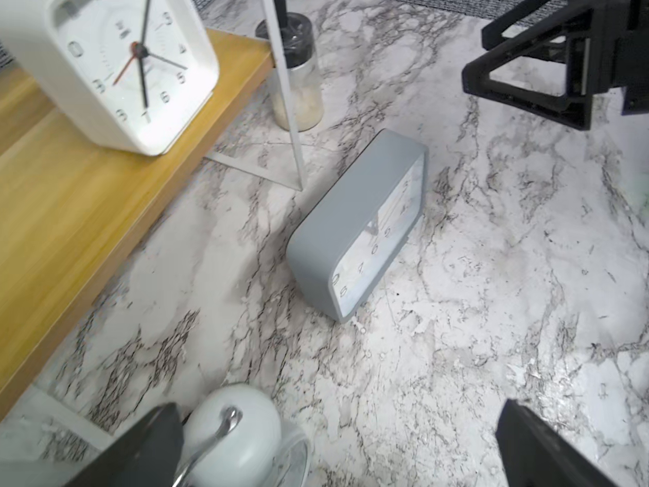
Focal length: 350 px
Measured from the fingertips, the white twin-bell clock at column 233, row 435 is 0.09 meters away.
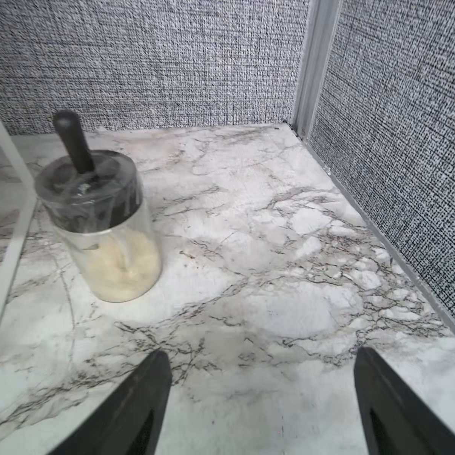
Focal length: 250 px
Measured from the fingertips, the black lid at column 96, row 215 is 0.14 meters away.
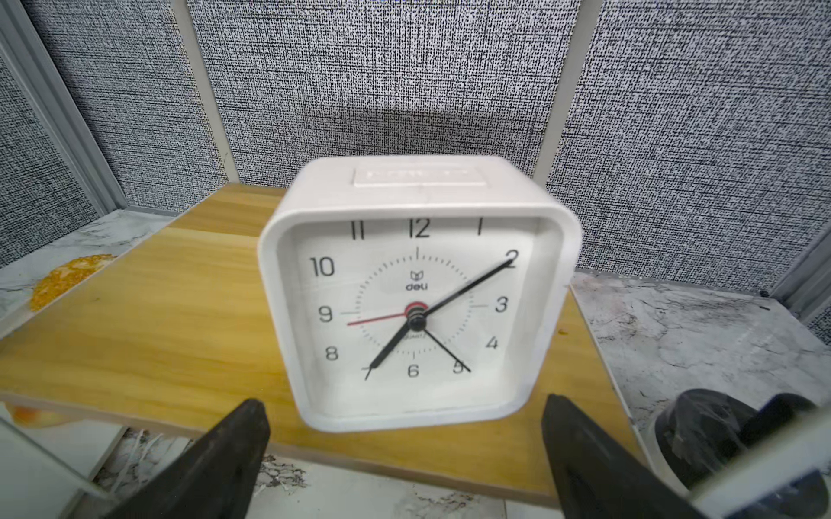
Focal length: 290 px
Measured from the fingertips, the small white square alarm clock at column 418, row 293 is 0.04 meters away.
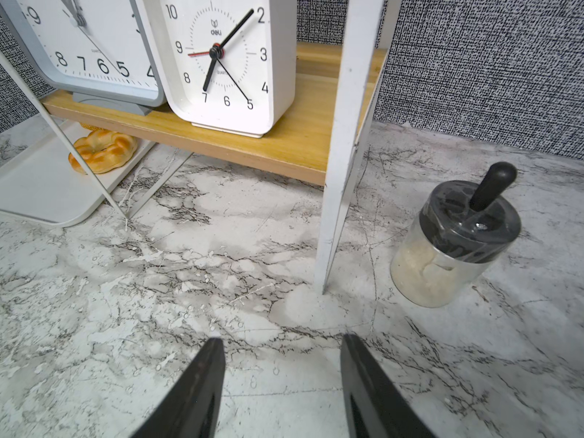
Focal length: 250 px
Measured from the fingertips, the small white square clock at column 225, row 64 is 0.16 meters away.
